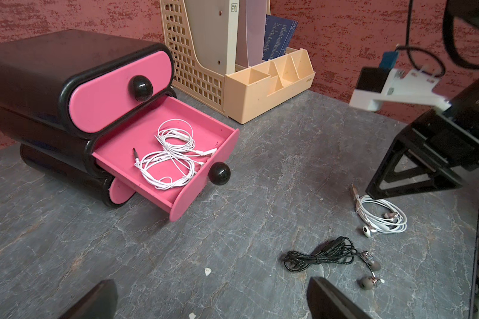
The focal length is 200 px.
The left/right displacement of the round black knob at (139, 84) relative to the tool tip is 0.090 metres to the left.
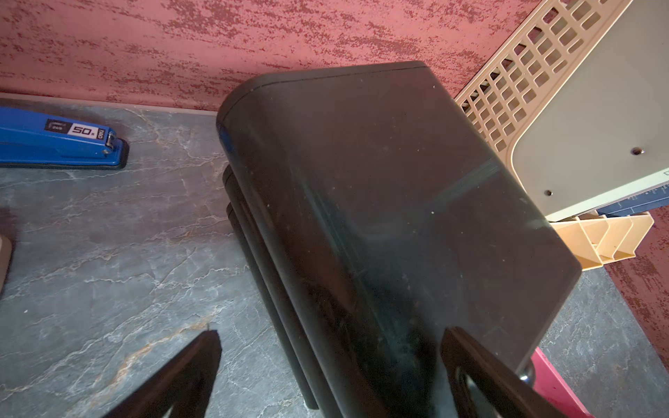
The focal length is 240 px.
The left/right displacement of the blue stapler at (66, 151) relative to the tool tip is 0.268 metres to the left.
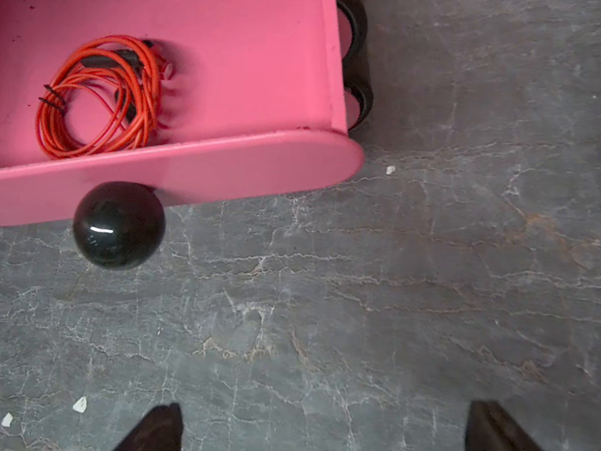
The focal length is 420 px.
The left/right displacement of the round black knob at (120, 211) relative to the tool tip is 0.068 metres to the left.
